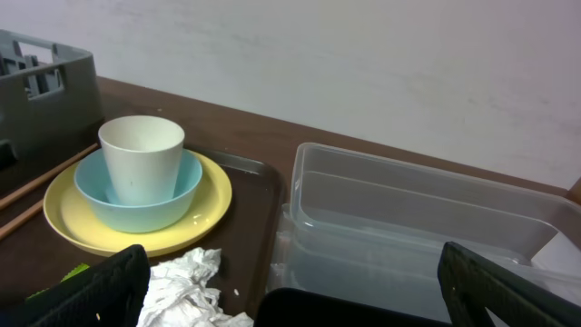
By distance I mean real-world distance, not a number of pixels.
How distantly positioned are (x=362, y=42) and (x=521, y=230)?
0.372m

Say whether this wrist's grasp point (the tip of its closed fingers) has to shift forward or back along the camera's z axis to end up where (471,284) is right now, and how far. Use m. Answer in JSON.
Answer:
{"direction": "back", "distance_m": 0.021}

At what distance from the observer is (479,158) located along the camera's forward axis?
1.973 ft

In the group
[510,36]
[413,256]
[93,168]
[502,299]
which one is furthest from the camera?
[510,36]

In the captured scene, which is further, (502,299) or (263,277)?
(263,277)

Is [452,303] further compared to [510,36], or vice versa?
[510,36]

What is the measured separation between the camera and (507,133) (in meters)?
0.568

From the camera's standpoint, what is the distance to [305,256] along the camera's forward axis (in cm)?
23.5

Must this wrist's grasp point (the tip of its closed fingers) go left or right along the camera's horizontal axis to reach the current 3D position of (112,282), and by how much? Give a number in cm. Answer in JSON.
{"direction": "left", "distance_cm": 4.7}

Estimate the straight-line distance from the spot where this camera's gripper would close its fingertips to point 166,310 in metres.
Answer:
0.165

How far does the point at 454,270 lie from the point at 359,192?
26.7cm

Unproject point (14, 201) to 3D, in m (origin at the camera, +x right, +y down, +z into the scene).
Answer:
(-0.278, 0.040, 0.296)

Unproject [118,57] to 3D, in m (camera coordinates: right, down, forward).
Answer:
(-0.344, -0.212, 0.593)

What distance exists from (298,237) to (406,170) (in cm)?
16.4

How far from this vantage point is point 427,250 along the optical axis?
0.705ft

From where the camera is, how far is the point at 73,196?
0.302 m

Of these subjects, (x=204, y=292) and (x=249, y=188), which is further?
(x=249, y=188)

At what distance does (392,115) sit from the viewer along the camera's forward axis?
581mm

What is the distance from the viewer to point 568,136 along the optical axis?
0.558 metres

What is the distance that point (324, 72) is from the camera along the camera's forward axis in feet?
1.828

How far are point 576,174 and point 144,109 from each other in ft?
2.809

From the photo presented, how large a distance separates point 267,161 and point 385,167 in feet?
0.656

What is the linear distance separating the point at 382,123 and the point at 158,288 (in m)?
0.500

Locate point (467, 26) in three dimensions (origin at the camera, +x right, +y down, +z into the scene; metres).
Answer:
(0.301, -0.228, 0.490)

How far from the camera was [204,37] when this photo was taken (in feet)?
1.817

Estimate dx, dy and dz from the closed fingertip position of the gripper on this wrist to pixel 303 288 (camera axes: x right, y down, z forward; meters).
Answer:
(0.014, 0.077, 0.166)

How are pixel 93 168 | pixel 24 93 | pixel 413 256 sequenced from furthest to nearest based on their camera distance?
pixel 24 93 > pixel 93 168 > pixel 413 256
